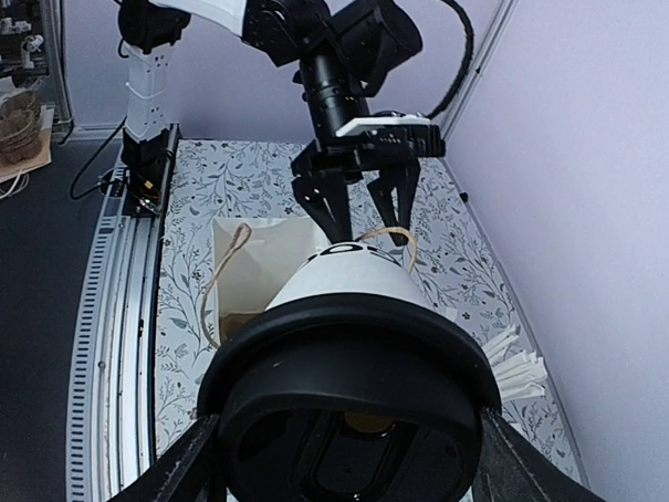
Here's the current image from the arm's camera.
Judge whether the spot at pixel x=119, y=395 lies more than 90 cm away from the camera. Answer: No
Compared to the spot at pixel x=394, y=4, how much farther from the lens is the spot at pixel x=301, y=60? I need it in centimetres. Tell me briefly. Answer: Approximately 5.6 cm.
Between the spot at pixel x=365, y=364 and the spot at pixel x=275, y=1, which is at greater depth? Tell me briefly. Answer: Farther: the spot at pixel x=275, y=1
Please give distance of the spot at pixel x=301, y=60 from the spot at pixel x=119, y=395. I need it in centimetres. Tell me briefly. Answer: Around 50.0 cm, point to point.
